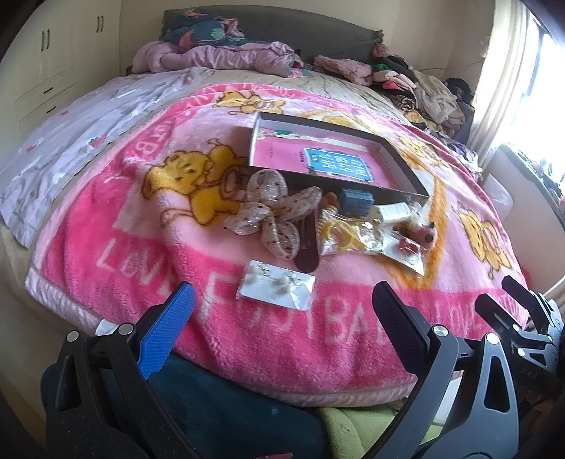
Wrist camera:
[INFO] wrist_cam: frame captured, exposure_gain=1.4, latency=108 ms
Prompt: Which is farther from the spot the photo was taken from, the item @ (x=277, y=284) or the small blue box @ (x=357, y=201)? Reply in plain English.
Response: Between the item @ (x=277, y=284) and the small blue box @ (x=357, y=201), the more distant from the lens is the small blue box.

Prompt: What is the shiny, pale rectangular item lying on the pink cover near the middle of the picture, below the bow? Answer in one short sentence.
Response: It looks like a small, flat silvery packet or card.

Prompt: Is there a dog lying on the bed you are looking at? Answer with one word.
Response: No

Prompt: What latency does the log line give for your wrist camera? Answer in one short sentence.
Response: The logged latency is 108 ms.

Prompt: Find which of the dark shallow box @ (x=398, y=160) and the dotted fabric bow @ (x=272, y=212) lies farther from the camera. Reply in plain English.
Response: Depth comparison of the dark shallow box @ (x=398, y=160) and the dotted fabric bow @ (x=272, y=212): the farther is the dark shallow box.

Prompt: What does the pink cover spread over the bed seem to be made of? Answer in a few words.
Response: Soft, fleecy fabric.

